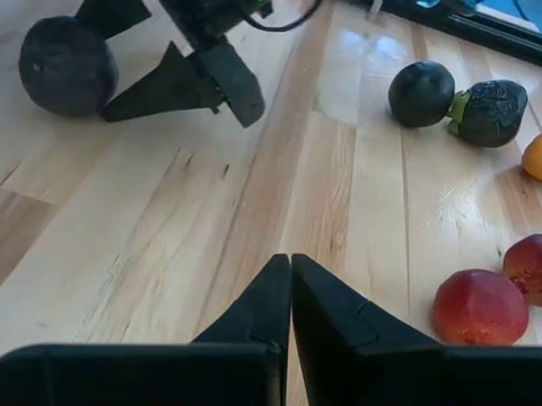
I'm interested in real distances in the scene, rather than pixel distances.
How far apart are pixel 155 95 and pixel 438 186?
0.24 m

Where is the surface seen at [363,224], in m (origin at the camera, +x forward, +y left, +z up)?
(0.265, -0.066, -0.016)

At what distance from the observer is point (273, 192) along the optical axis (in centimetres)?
26.3

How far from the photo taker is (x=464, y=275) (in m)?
0.21

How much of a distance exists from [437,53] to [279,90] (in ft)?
0.90

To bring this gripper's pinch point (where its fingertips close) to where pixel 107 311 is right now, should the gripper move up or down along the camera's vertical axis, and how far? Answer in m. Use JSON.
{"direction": "down", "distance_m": 0.036}

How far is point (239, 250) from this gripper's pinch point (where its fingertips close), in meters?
0.12

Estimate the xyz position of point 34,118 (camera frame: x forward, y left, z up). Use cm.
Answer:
(24.9, 16.5, 5.9)

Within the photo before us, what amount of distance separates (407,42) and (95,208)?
1.475 ft

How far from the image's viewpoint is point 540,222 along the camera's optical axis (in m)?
0.32

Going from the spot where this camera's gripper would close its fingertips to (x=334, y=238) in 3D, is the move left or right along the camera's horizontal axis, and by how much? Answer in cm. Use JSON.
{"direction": "right", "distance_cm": 3.6}

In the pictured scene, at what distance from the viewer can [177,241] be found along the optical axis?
219 millimetres

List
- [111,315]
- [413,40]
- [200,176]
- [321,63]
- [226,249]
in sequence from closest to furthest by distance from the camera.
[111,315] < [226,249] < [200,176] < [321,63] < [413,40]

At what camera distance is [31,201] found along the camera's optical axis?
0.692 ft

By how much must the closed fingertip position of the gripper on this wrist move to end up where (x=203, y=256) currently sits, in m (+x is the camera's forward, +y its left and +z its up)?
(0.108, 0.047, -0.012)

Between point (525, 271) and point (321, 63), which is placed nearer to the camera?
point (525, 271)

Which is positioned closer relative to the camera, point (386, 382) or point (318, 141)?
point (386, 382)

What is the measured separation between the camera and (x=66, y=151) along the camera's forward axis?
23.9cm

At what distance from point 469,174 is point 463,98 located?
7.2 centimetres

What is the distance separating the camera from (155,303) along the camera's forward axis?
0.631 feet

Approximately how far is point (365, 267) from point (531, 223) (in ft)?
0.58

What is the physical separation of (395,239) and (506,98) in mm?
181

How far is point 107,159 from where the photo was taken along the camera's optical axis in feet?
0.80

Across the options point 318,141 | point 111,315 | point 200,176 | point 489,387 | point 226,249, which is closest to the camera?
point 489,387

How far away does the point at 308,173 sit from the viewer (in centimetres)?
28.4

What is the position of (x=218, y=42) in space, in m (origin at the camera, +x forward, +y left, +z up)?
(0.225, 0.033, 0.099)
